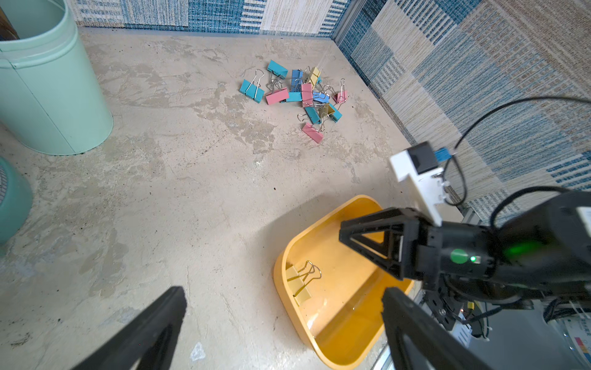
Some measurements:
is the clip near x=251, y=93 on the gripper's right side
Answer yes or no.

no

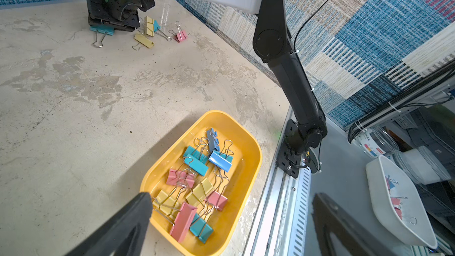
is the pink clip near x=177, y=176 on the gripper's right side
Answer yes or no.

no

